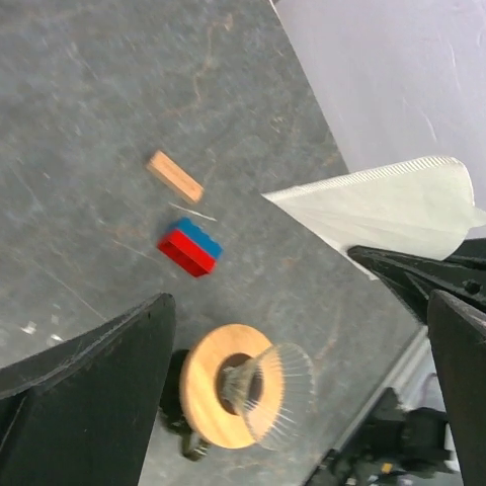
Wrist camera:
How wide is the red-and-blue brick where the fingers would close on it in cm? 5 cm
The length of the red-and-blue brick is what in cm? 7 cm
How long would a straight line from the red-and-blue brick located at (x=185, y=245) to the wooden block located at (x=164, y=169) be in cm? 10 cm
